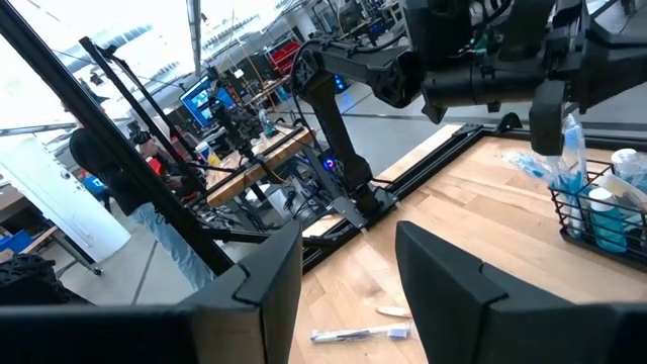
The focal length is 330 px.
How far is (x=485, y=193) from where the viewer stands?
674mm

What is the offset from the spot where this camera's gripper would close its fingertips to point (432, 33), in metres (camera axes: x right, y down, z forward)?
(0.097, -0.161, 0.209)

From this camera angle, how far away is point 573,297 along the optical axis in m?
0.417

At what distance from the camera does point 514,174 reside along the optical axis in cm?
67.6

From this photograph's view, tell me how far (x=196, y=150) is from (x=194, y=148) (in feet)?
0.132

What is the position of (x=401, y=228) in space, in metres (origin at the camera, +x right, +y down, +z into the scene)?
(0.024, 0.015, 0.100)

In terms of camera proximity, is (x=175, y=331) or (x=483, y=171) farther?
(x=483, y=171)

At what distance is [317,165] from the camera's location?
2.173m

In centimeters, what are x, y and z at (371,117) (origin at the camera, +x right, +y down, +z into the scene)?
(68.0, -85.1, 452.9)

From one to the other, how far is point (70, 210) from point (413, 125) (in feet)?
18.181

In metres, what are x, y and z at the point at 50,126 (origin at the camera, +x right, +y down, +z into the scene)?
(-4.409, -0.850, 5.265)

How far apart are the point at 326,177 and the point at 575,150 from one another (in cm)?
184.9

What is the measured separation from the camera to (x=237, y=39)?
202.42 inches

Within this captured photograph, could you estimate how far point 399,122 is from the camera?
3797 millimetres

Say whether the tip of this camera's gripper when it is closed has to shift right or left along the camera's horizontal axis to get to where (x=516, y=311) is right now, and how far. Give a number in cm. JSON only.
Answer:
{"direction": "right", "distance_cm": 2.1}

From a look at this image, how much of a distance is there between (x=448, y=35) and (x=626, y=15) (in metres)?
3.918

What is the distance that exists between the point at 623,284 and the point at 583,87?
0.925ft

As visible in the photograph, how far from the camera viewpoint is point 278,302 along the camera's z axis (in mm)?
70

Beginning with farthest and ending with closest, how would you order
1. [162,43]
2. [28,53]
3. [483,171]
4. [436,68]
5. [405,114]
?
[162,43] → [405,114] → [483,171] → [28,53] → [436,68]

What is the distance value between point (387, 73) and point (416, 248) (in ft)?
1.107

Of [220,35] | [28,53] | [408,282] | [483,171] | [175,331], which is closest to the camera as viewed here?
[175,331]

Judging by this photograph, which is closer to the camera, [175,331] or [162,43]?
[175,331]

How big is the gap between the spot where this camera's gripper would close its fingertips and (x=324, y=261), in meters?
0.699

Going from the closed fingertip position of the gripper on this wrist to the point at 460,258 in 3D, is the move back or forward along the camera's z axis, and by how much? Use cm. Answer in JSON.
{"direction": "back", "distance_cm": 3.2}

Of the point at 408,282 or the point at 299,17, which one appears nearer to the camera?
the point at 408,282

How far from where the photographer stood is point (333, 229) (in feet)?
2.768

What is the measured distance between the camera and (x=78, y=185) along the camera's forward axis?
17.827ft
